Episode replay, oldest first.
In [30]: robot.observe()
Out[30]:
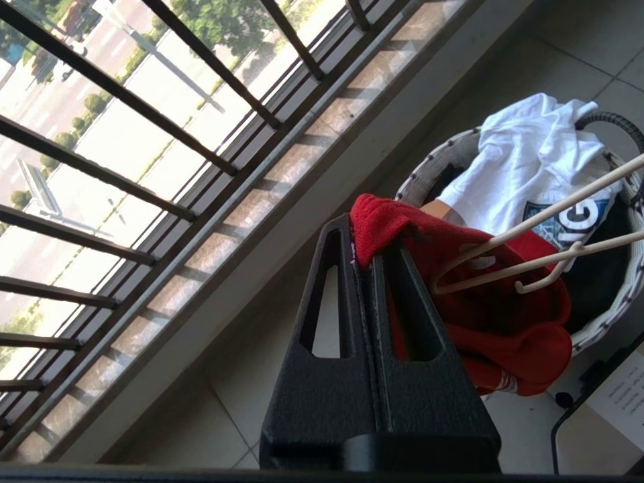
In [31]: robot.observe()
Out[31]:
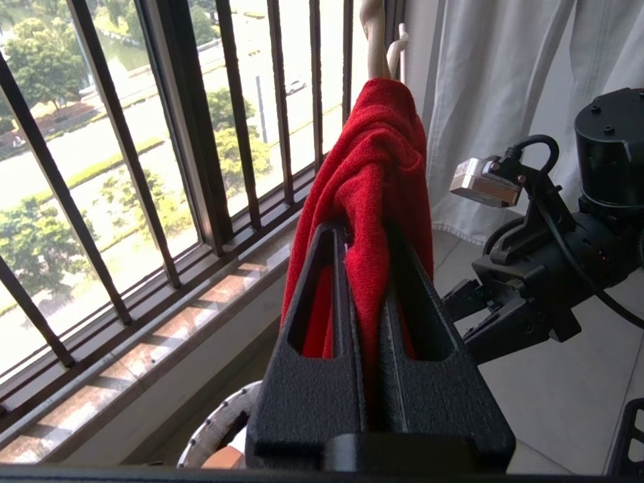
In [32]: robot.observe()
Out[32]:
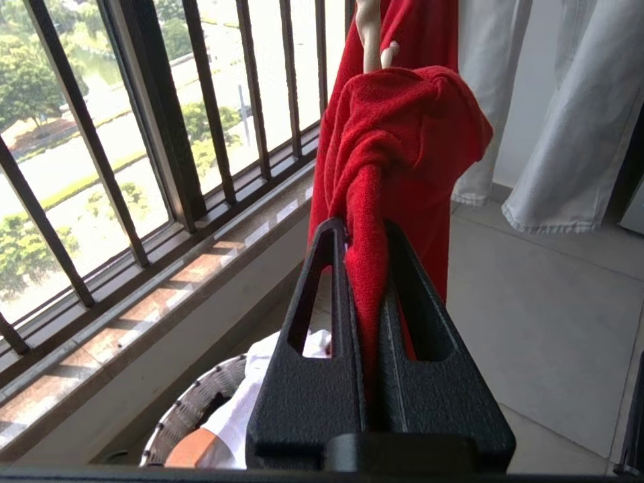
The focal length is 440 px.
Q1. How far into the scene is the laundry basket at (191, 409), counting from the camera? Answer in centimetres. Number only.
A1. 68.9

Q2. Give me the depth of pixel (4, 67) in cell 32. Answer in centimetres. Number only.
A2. 62.5

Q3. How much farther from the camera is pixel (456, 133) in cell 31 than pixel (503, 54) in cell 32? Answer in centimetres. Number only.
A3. 17.9

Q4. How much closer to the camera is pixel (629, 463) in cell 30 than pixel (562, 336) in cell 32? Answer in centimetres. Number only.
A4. 55.9

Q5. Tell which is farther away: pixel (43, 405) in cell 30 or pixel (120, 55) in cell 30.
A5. pixel (43, 405) in cell 30

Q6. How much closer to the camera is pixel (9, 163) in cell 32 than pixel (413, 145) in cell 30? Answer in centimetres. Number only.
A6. 48.2

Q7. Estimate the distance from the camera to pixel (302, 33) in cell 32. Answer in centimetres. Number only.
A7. 115.8

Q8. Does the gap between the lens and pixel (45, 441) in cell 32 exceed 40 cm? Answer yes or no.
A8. yes

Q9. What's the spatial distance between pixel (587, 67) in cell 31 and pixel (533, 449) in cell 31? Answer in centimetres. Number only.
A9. 86.1

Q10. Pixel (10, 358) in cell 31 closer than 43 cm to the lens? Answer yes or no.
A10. no

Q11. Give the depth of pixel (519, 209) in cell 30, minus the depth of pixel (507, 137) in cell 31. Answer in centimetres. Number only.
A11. -18.0

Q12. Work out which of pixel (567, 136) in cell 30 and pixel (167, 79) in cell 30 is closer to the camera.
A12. pixel (567, 136) in cell 30

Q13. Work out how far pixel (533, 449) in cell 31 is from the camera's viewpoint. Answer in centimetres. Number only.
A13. 104.4

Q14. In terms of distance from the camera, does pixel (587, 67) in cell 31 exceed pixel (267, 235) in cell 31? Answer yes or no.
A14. no

